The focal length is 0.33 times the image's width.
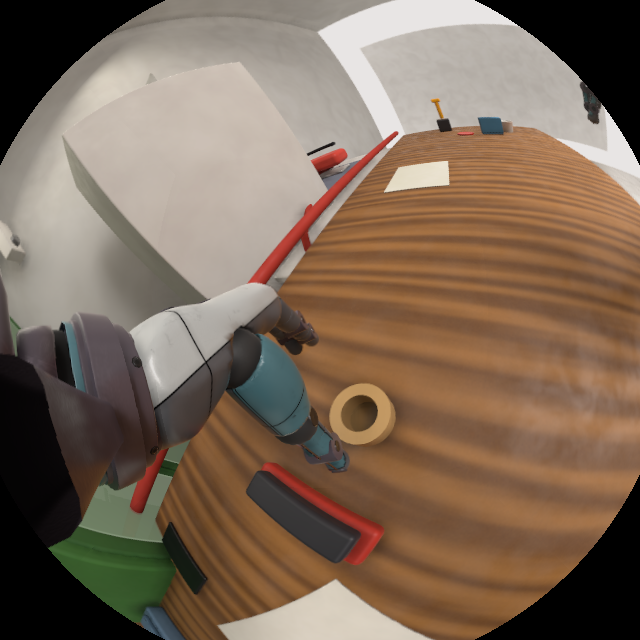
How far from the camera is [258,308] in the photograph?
11.8 centimetres

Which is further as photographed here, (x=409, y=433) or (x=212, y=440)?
(x=212, y=440)

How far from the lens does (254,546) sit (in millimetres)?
157

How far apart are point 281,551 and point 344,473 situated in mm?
141

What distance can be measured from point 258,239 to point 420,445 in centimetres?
65.1

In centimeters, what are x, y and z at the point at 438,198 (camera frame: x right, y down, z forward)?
(28.7, -29.4, 40.5)

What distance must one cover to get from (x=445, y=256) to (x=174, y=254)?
58.3cm

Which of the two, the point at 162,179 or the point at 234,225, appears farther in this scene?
the point at 234,225

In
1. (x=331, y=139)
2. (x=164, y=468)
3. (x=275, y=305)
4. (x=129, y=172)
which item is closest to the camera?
(x=275, y=305)

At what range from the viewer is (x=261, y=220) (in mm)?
613

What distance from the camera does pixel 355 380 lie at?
0.256 m

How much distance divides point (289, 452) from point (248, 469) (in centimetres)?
7.7

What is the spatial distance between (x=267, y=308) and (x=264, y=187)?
65.1 cm

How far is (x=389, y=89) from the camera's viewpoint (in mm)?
2844

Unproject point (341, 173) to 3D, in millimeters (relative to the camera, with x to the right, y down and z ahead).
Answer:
(137, -934, 1141)

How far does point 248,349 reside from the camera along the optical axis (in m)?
0.091

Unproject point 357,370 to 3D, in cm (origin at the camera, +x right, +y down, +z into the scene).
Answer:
(4.8, 6.4, 26.4)

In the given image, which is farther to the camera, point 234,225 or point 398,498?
point 234,225

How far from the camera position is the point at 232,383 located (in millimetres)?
90

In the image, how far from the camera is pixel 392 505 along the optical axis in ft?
0.478

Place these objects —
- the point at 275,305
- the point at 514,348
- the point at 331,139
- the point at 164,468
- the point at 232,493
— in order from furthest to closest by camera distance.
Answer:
the point at 331,139
the point at 164,468
the point at 232,493
the point at 514,348
the point at 275,305

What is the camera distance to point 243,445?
0.885 feet

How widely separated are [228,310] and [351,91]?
4.035m
